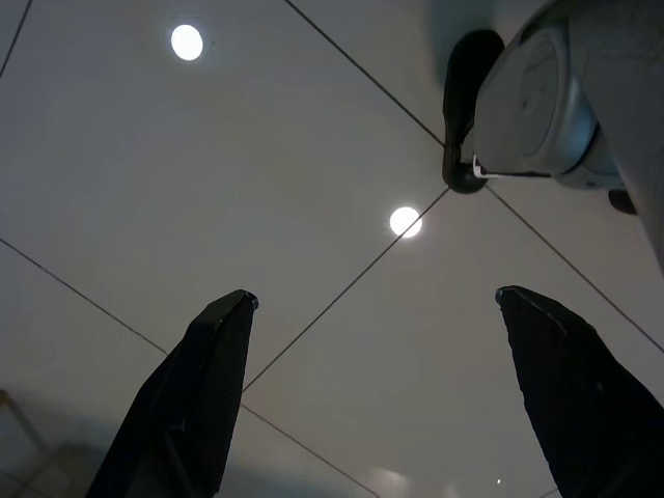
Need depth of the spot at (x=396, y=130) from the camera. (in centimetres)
About 56.5 cm from the camera.
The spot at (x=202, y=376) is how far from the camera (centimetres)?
Looks like 7.3 cm.
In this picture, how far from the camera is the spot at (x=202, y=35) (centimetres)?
It's about 53.7 cm away.
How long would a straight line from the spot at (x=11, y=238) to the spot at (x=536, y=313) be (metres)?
I'd say 0.883 m.
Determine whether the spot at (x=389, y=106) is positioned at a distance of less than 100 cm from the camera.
Yes.
